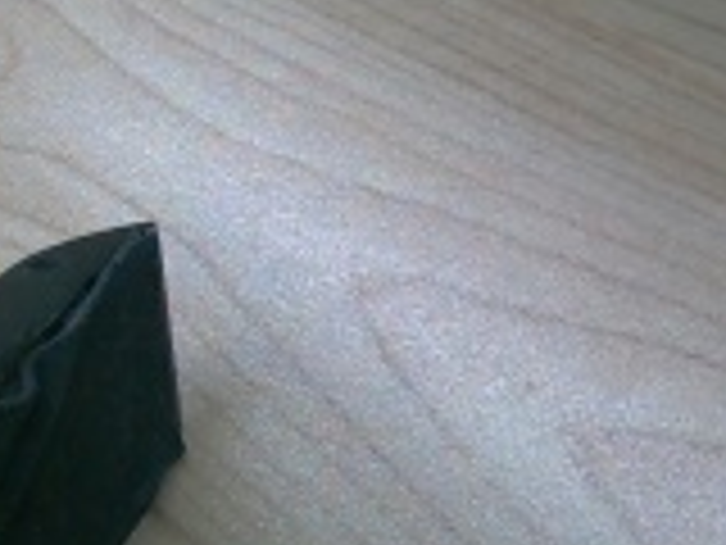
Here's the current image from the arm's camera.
<question>distance camera the point at (646,61)
A rough figure will do. Don't use digits.</question>
<answer>Eleven centimetres.</answer>
<question>What depth would a depth sensor at the camera report for the point at (220,297)? A rough figure will do. Don't use digits.</question>
<answer>Eleven centimetres.</answer>
<question>Give an estimate of the distance between the point at (351,115) and the point at (106,120). A rough figure will do. Don't use digits.</question>
<answer>Three centimetres.</answer>
<question>Estimate the camera's range to the point at (528,193). A rough figure will do. Don't use digits.</question>
<answer>Eleven centimetres.</answer>
<question>Estimate how far from the lens the point at (102,52) is. A rough figure will do. Don't use digits.</question>
<answer>Thirteen centimetres.</answer>
<question>Checking: how far is the point at (351,115) from my camera right now? A rough figure will do. Don't use digits.</question>
<answer>Twelve centimetres.</answer>
